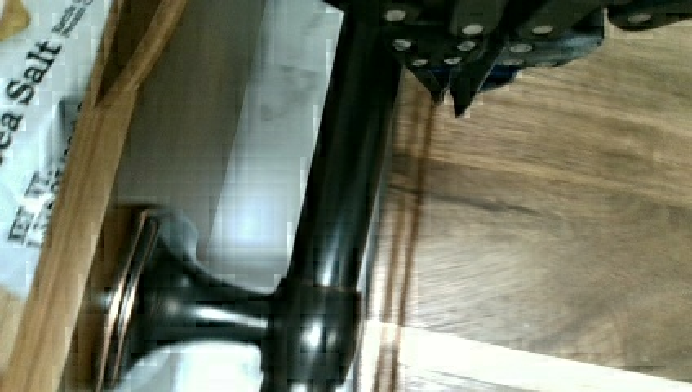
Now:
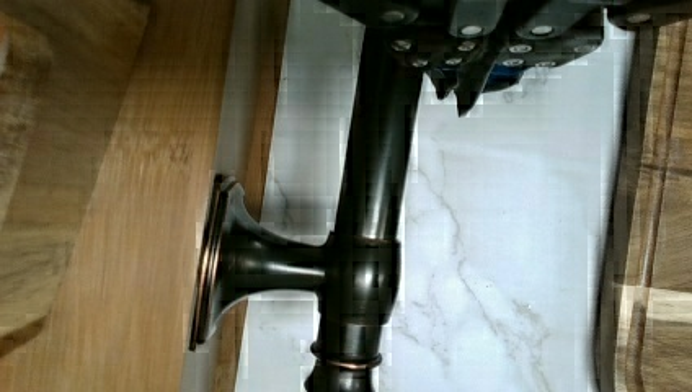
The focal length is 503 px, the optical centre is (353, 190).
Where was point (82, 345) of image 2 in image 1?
out of view
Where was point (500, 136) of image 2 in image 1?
[256, 153]
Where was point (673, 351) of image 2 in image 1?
out of view
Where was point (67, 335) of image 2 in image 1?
out of view
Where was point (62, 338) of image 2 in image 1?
out of view
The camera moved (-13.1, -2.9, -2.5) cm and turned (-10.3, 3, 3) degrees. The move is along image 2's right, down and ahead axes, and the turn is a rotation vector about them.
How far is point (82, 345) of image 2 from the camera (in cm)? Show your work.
Match in image 1: out of view, so can't triangulate
Estimated depth ≈ 10.8 cm
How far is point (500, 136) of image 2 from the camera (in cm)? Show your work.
Match in image 1: (256, 153)
Lens distortion: small
Without the rotation = (256, 153) rotated by (10.3, -3, -3) degrees = (221, 65)
Disparity in x = 221 − 500 = -279 px
Pixels from centre = 221 − 353 = -132 px
Depth = (focal length × move right − pixels from centre × move ahead) / disparity = (503 × (-13.1) − (-132) × (-2.5)) / (-279) = (-6589.3 − 330) / (-279) = -6919.3 / (-279) = 24.8 cm
